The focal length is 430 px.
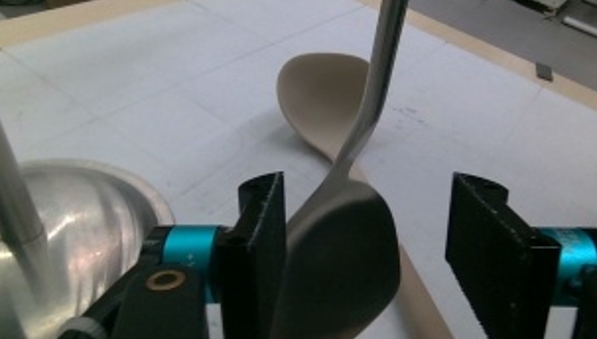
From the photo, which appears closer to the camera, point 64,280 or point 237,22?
point 64,280

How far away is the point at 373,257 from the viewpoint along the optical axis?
159 millimetres

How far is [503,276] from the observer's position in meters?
0.08

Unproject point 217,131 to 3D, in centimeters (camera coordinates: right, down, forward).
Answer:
(-6.2, -2.9, 33.9)

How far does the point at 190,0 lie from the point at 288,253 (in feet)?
1.44

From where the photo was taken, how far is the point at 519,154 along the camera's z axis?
375 millimetres

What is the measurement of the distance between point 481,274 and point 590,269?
0.02m

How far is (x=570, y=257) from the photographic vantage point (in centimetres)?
7.1

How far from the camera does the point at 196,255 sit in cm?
8.0

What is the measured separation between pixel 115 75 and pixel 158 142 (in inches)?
3.75

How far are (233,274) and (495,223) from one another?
0.169 ft

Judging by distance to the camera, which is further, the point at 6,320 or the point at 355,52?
the point at 355,52

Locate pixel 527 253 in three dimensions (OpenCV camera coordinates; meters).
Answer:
(0.039, 0.014, 0.070)

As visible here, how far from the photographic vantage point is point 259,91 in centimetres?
38.7

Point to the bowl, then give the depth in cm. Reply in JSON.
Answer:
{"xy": [105, 225], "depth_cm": 25.4}

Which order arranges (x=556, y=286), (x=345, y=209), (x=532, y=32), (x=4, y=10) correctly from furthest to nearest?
(x=532, y=32), (x=4, y=10), (x=345, y=209), (x=556, y=286)

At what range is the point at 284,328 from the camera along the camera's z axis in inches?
5.57

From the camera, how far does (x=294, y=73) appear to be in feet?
1.07
